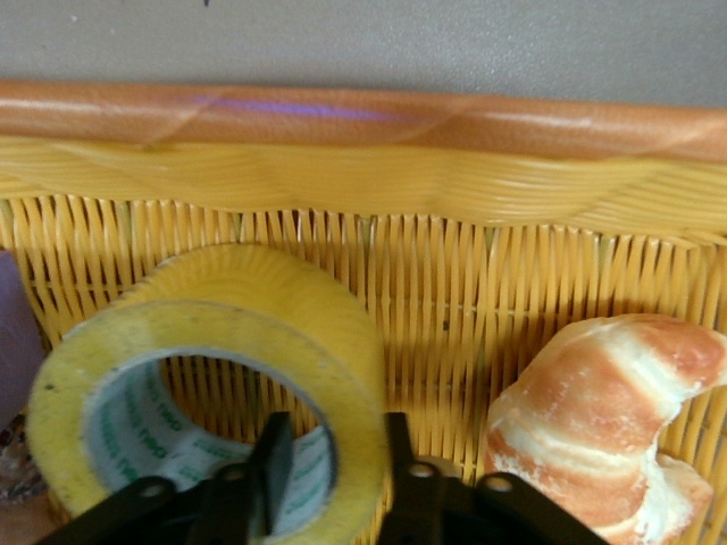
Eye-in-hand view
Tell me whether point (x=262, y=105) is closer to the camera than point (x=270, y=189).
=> Yes.
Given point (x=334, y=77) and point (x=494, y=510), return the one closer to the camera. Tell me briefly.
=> That would be point (x=494, y=510).
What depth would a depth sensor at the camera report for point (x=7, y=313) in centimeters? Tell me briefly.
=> About 16.0 cm.
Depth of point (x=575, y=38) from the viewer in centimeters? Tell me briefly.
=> About 13.3 cm.
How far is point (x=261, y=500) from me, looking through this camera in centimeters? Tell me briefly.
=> About 12.2 cm from the camera.
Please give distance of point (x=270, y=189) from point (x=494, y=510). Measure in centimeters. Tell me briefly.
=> The distance is about 9.9 cm.
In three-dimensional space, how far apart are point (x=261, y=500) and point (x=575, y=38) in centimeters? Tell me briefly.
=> It's about 16.5 cm.
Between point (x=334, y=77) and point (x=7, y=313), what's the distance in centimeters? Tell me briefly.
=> I get 14.6 cm.
